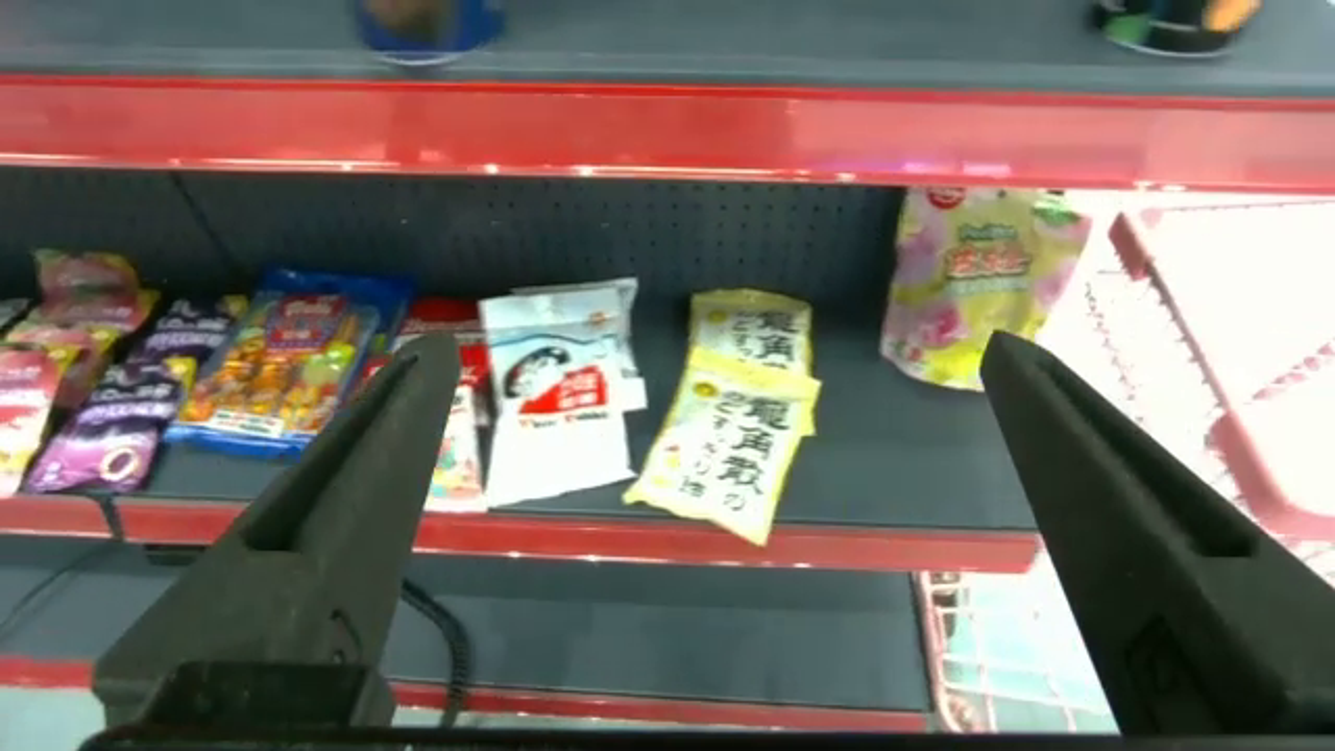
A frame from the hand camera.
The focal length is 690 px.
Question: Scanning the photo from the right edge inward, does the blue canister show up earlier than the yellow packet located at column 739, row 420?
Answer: no

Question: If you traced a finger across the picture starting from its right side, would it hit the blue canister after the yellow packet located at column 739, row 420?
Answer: yes

